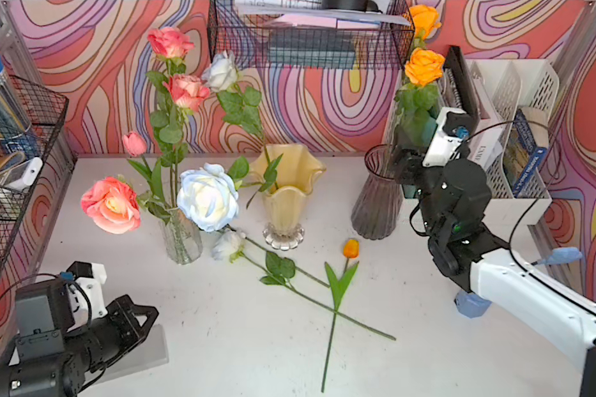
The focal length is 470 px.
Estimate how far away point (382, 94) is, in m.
1.132
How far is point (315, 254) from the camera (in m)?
1.037
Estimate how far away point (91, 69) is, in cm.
107.4
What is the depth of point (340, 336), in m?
0.918
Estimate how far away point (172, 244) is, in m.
0.965
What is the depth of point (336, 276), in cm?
99.5
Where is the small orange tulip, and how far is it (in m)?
(351, 247), 1.025 m
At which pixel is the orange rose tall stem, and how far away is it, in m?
(424, 28), 0.870 m
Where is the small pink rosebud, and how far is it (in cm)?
(136, 145), 82.1 cm
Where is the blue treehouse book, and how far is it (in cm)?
(524, 153), 102.4 cm
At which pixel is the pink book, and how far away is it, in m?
(487, 136), 0.912 m
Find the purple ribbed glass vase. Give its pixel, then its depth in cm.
(377, 203), 109.3 cm
